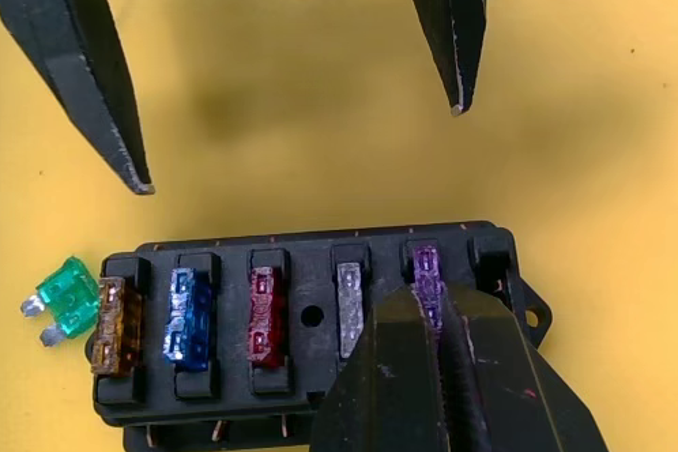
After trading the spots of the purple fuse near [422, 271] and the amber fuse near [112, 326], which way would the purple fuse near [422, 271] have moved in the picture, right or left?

Left

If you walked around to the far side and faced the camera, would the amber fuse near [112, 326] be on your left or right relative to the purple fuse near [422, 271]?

Right

